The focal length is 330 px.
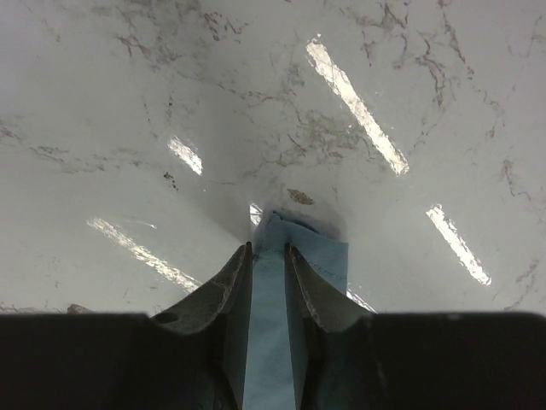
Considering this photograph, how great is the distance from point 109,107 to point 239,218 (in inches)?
2.66

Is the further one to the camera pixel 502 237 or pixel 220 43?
pixel 502 237

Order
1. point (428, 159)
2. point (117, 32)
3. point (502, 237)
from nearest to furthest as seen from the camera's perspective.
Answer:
1. point (117, 32)
2. point (428, 159)
3. point (502, 237)

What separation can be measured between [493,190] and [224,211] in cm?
12.2

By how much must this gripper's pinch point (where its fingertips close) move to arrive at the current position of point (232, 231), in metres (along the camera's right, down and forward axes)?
(-0.016, -0.009, 0.004)

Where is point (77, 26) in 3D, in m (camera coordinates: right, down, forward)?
(-0.063, -0.058, 0.107)

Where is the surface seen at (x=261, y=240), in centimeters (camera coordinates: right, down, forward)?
(-0.5, 1.6, 15.6)

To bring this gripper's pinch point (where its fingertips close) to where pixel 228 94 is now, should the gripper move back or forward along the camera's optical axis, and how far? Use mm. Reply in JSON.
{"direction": "back", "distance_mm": 27}

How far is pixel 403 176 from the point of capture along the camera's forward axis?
14.4 centimetres

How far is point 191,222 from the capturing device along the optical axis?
0.489ft

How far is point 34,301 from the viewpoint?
167 millimetres

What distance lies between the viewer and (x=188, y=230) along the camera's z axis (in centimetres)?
15.1

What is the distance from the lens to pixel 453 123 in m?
0.133

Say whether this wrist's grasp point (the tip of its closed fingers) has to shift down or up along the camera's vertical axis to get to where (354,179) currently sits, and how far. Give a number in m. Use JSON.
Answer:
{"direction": "up", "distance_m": 0.032}

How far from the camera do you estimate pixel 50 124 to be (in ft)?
0.403

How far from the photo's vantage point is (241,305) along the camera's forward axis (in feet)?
0.279

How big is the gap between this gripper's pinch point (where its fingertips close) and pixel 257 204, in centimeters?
2.2

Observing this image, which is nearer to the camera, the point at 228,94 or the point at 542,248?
the point at 228,94

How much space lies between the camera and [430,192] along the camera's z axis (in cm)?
14.9

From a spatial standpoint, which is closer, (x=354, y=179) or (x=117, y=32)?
(x=117, y=32)

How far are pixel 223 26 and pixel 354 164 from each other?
0.073 meters

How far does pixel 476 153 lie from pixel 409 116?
3.7cm

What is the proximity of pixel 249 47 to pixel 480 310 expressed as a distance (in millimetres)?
196

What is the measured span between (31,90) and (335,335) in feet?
0.431

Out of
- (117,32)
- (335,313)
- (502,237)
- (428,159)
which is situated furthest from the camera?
(502,237)

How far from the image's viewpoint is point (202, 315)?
0.074m

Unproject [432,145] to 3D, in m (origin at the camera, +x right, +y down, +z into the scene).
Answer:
(0.067, -0.025, 0.137)
